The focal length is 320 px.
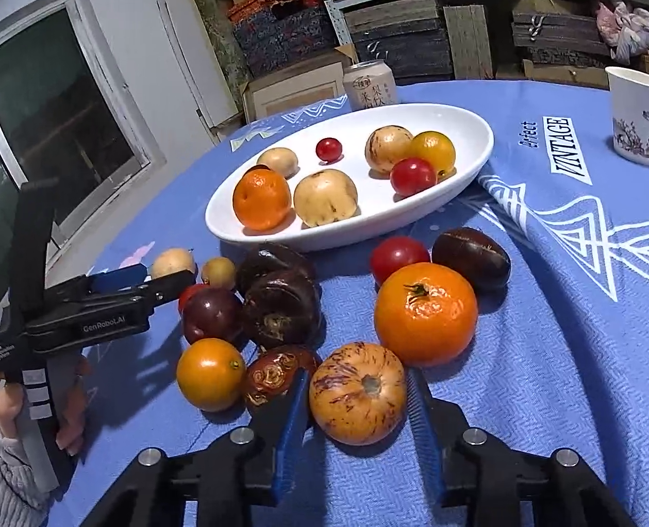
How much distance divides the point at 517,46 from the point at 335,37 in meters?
0.781

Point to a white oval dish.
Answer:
(466, 123)

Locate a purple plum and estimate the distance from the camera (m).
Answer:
(212, 315), 0.164 m

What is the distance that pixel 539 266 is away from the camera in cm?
14.3

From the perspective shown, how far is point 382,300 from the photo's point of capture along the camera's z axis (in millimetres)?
126

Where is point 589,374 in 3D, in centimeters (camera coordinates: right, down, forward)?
(10.8, 4.3, 9.0)

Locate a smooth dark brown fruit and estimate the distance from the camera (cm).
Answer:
(471, 259), 13.0 cm

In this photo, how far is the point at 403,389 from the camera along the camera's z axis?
108 millimetres

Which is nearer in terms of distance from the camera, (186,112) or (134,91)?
(134,91)

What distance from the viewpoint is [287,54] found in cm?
134.3

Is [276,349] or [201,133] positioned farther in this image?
[201,133]

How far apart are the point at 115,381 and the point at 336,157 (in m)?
0.294

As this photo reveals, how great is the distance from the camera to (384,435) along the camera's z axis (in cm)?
10.2

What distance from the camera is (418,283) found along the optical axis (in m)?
0.120

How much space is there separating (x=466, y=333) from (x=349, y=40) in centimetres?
143.8

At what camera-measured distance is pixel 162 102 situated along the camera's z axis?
120.1 cm

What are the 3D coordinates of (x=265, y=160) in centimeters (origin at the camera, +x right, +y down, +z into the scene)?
(-6.3, -10.8, 31.8)

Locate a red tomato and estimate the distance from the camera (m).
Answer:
(399, 257), 0.154 m

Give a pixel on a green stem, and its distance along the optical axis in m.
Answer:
(417, 290), 0.118 m

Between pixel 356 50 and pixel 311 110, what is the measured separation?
0.895 meters

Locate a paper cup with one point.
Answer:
(638,115)

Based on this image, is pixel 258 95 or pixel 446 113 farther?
pixel 258 95

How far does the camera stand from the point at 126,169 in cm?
120.8
